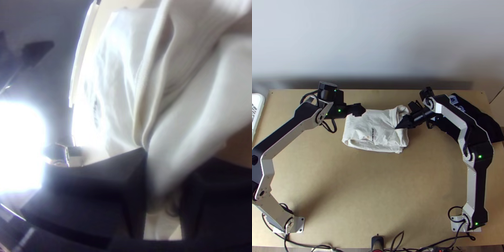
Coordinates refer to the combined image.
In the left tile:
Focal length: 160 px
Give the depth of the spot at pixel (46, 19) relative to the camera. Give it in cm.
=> around 112.5 cm
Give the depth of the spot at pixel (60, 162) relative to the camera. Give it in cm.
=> around 59.8 cm
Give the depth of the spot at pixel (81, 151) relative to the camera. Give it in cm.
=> around 63.0 cm
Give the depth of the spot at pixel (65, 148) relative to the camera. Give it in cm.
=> around 62.5 cm
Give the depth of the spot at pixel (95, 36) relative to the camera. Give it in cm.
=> around 50.1 cm
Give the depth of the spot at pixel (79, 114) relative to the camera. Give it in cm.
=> around 63.7 cm
